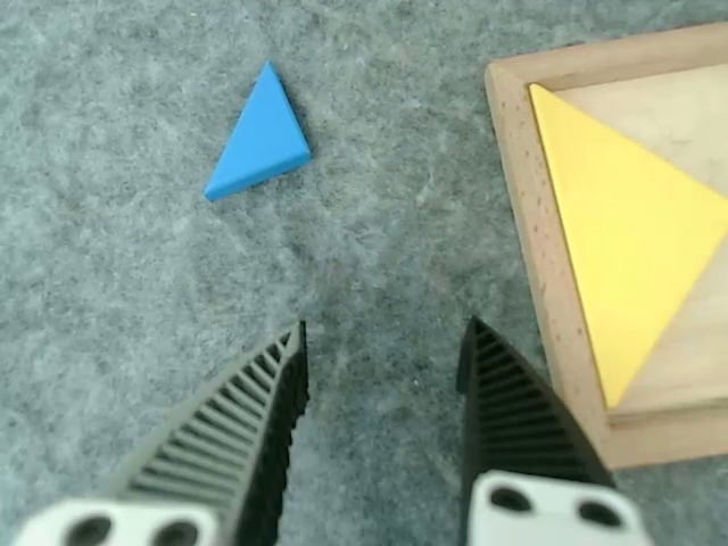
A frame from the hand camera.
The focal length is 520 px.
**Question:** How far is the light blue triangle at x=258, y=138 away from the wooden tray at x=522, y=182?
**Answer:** About 77 mm

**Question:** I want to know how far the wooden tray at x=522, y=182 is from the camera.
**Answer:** About 144 mm

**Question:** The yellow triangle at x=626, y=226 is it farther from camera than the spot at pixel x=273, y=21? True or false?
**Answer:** False

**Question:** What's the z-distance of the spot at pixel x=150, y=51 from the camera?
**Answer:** About 165 mm

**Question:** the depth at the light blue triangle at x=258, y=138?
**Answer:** About 153 mm

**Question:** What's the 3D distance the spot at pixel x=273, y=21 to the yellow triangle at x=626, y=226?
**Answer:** About 121 mm

